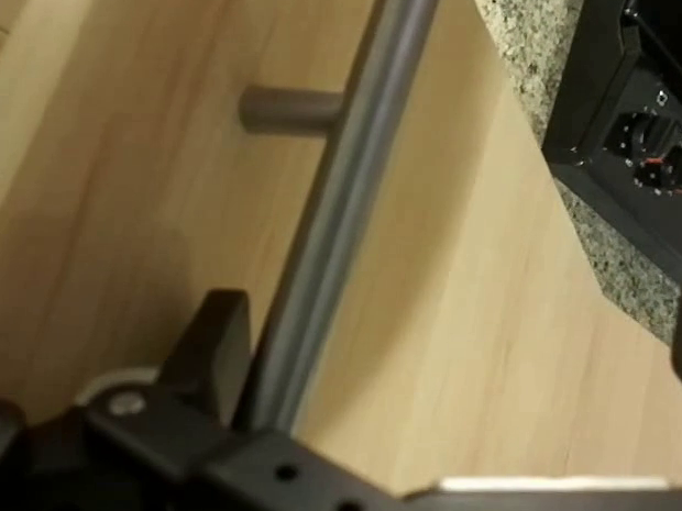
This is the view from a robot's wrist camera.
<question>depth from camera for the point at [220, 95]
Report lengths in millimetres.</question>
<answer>Roughly 152 millimetres from the viewpoint.</answer>
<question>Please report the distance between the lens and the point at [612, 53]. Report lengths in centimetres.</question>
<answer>92.3 centimetres from the camera.</answer>
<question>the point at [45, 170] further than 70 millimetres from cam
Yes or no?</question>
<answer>yes</answer>
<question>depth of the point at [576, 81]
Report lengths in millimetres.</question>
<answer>Depth: 946 millimetres.</answer>
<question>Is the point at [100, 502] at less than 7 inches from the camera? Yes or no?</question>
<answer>yes</answer>
